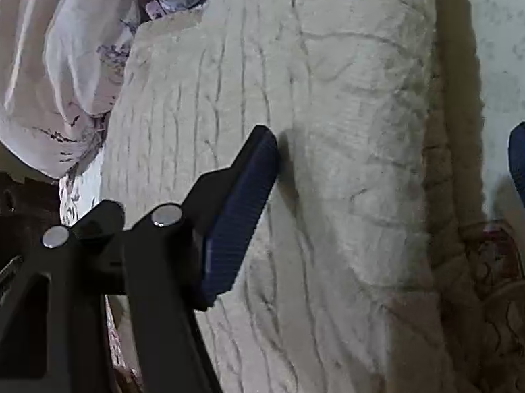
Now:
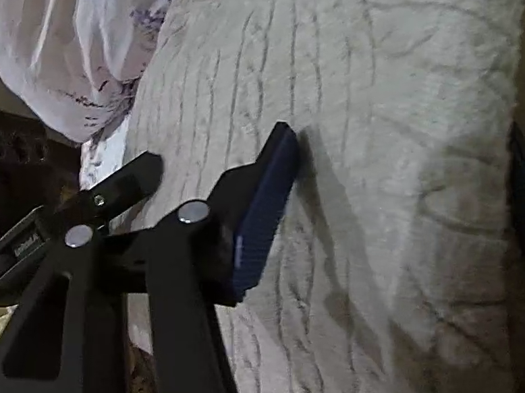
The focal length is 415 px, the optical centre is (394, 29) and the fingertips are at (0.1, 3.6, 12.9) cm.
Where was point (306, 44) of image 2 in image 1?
[254, 74]
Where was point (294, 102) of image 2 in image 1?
[245, 127]
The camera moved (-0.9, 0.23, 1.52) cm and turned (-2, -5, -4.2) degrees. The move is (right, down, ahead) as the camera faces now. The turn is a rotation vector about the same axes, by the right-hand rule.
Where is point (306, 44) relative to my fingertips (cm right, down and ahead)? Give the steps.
In image 1: (254, 74)
Lens distortion: too large to triangulate
Depth ≈ 13.7 cm
Right of the camera = (x − centre x) × depth / focal length = (306 − 394) × 13.7 / 415 = -2.9 cm
Down from the camera = (y − centre y) × depth / focal length = (44 − 29) × 13.7 / 415 = 0.5 cm
Offset = (right, down, depth) − fingertips = (-2.9, 0.5, 13.7) − (0.1, 3.6, 12.9) = (-3.0, -3.1, 0.8) cm
Between the fingers? no
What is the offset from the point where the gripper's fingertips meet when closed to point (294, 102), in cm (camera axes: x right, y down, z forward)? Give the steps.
In image 1: (245, 127)
Lens distortion: too large to triangulate
Depth ≈ 12.9 cm
Right of the camera = (x − centre x) × depth / focal length = (294 − 394) × 12.9 / 415 = -3.1 cm
Down from the camera = (y − centre y) × depth / focal length = (102 − 29) × 12.9 / 415 = 2.3 cm
Offset = (right, down, depth) − fingertips = (-3.1, 2.3, 12.9) − (0.1, 3.6, 12.9) = (-3.2, -1.3, 0.0) cm
Between the fingers? maybe
